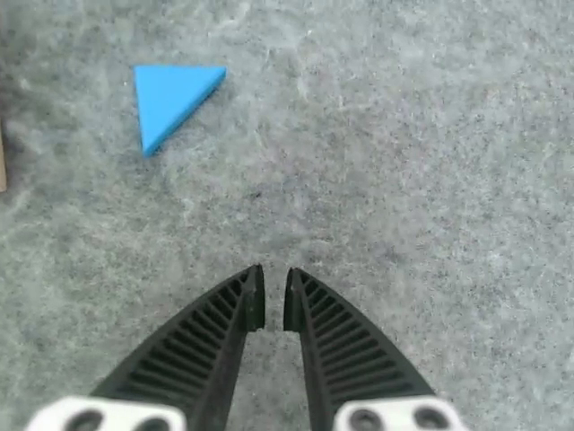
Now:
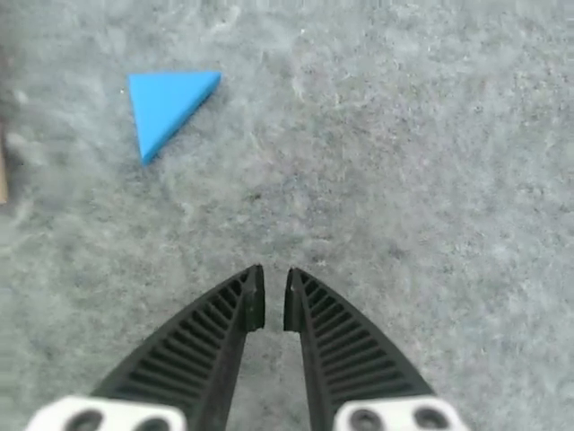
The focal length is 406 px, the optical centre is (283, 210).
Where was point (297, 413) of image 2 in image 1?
[291, 412]
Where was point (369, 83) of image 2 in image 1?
[374, 87]
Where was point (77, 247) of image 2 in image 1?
[74, 238]
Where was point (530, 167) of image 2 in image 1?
[527, 177]
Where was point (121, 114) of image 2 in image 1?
[124, 105]
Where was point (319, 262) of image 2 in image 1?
[316, 263]
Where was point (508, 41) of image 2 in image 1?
[512, 51]
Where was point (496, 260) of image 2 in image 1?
[490, 267]
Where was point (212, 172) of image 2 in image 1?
[213, 168]
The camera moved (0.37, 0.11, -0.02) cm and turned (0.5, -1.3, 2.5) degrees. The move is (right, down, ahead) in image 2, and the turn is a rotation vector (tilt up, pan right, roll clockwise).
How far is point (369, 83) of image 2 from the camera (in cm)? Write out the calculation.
Same point in image 1: (374, 87)
Lens distortion: small
Without the rotation = (374, 87) rotated by (-0.5, 1.3, -2.5) degrees = (378, 86)
Shift in x = 378 - 369 = 9 px, too small to triangulate
Depth ≈ 19.5 cm
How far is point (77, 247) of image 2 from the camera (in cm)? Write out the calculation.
Same point in image 1: (74, 238)
Lens distortion: small
Without the rotation = (74, 238) rotated by (-0.5, 1.3, -2.5) degrees = (87, 250)
Shift in x = 87 - 77 = 10 px
Pixels from centre = 87 - 283 = -196 px
Depth = (focal length * move right - pixels from centre * move ahead) / shift = (406 * 0.37 - (-196) * (-0.02)) / 10 = (150.22 - 3.92) / 10 = 146.3 / 10 = 14.6 cm
